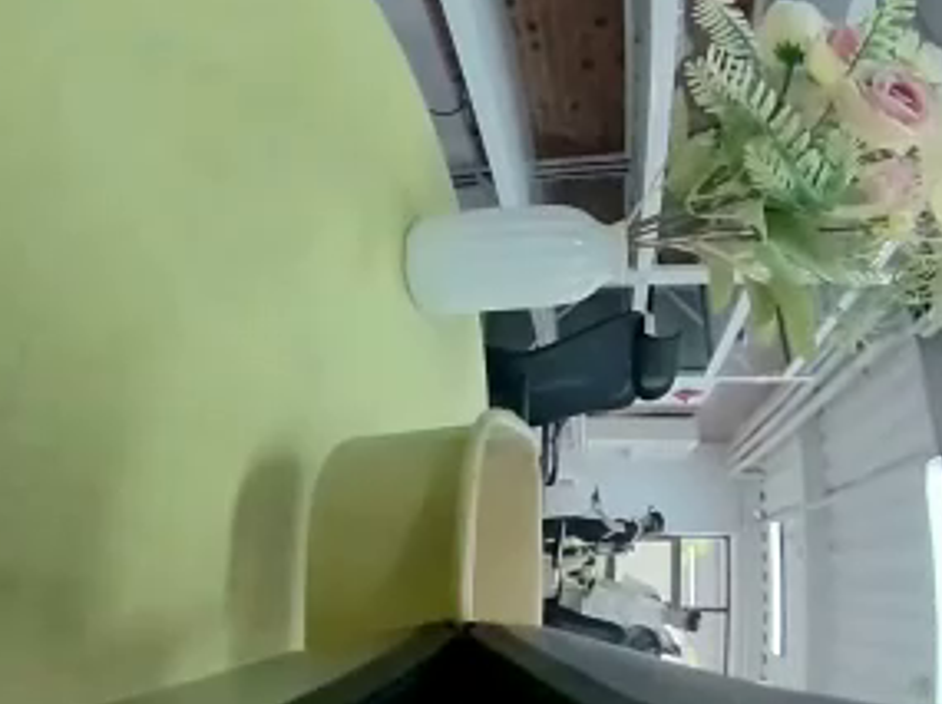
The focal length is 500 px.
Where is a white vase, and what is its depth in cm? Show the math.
Location: (504, 256)
Opposite edges: (514, 211), (519, 310)
Size in pixels = sqrt((519 - 514)^2 + (310 - 211)^2) = 99 px
True size ≈ 5.7 cm
Distance from the camera = focal length * true size / size in pixels = 500 * 5.7 / 99 = 28.8 cm
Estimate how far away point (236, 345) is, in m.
0.16
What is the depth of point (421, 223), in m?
0.30
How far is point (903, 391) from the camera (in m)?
2.74
